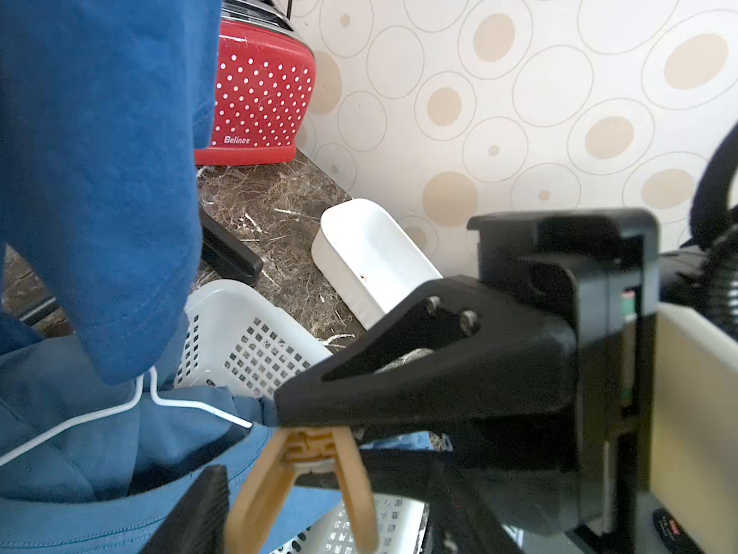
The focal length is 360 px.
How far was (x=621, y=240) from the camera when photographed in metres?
0.099

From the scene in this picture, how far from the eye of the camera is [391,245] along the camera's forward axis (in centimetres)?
63.3

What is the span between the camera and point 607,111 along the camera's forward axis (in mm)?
577

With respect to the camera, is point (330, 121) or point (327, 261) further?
point (330, 121)

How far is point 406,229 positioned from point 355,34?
14.06 inches

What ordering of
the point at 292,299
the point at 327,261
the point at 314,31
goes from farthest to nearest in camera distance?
the point at 314,31
the point at 327,261
the point at 292,299

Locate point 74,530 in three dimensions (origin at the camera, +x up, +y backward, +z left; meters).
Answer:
(-0.131, -0.177, 0.163)

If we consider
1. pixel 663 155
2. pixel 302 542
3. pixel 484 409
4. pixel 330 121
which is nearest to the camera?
pixel 484 409

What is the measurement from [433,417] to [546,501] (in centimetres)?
3.9

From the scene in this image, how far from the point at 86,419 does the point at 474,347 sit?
0.744 ft

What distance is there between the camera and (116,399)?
0.208 metres

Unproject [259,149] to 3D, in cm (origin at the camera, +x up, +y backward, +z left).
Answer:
(19.8, -57.7, 18.4)

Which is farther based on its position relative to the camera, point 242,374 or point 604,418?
point 242,374

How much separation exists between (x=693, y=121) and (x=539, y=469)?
648 mm

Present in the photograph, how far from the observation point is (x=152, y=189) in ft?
0.264

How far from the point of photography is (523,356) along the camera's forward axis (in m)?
0.094

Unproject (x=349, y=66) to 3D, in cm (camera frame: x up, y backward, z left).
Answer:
(36.8, -67.0, 4.1)

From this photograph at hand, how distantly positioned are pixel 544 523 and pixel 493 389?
4.1cm

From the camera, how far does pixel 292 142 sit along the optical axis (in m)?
0.619

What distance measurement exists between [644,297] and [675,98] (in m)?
0.609

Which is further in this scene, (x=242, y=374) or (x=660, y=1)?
(x=660, y=1)

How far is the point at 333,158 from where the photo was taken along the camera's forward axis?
30.32 inches

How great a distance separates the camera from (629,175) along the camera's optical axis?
607 millimetres
